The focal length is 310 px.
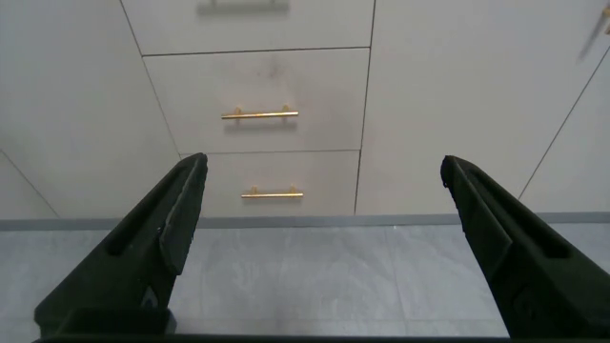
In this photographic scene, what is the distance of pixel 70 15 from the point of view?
51.9 centimetres

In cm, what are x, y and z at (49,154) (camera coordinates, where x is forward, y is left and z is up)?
(73.4, 60.1, 3.6)

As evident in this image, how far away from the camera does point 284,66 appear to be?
0.589 m

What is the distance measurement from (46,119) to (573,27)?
41.18 inches

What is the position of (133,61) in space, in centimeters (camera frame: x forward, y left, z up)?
(57.3, 31.2, 20.1)

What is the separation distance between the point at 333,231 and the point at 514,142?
1.694 feet

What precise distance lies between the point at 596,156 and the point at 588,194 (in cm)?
16.8

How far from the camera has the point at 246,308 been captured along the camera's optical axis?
793 millimetres

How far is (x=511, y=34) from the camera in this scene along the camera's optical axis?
1.838 ft

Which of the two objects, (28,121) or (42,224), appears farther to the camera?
(42,224)

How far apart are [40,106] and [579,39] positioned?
105.4 centimetres

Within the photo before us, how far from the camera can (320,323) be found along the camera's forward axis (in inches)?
29.92

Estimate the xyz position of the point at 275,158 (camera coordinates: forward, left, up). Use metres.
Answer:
(0.747, 0.066, 0.028)

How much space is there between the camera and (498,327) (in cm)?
72.5

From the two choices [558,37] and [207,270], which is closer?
[558,37]

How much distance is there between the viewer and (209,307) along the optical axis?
800 mm

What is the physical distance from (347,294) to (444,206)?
0.373 metres

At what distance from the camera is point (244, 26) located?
537 millimetres

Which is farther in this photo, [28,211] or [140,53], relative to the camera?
[28,211]

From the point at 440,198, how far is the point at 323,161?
367mm

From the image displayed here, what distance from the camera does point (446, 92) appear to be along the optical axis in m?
0.639
